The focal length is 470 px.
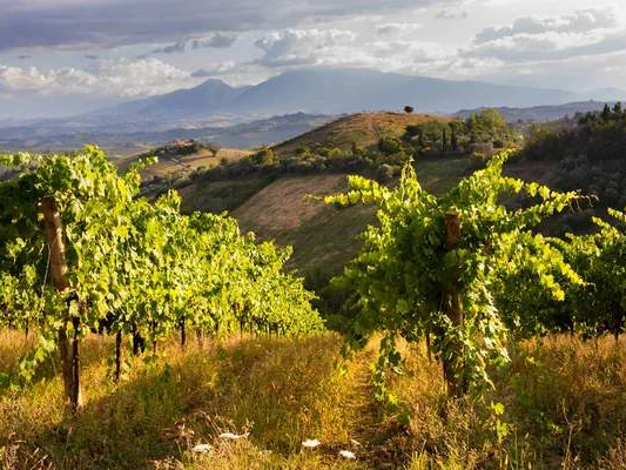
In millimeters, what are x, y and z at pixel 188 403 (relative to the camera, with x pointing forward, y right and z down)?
(6120, -1616, 2187)

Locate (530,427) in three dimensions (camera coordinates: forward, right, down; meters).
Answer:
(5.26, 2.38, 2.10)

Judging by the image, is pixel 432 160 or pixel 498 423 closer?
pixel 498 423

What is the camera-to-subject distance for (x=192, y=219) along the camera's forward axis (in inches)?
477

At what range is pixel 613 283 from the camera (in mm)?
10328

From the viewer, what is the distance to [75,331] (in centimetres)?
548

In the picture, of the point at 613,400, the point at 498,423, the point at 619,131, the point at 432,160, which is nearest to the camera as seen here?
the point at 498,423

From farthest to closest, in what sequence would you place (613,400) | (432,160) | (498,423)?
1. (432,160)
2. (613,400)
3. (498,423)

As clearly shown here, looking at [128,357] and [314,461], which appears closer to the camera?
[314,461]

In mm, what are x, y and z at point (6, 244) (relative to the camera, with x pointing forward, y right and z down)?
(5858, -3846, 125)

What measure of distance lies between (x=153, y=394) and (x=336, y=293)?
121 ft

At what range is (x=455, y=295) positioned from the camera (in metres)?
5.30

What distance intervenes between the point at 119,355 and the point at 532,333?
11954 millimetres

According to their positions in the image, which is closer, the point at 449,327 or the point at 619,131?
the point at 449,327

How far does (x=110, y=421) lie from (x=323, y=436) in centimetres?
246

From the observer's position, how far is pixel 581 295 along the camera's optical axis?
12245 mm

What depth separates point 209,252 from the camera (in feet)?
36.7

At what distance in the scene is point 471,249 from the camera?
5.16 m

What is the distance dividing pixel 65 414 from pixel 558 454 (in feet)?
17.9

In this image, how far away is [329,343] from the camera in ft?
27.4

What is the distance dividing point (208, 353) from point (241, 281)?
3709 millimetres

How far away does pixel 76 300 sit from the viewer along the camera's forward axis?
213 inches

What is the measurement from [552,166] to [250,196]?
140 feet
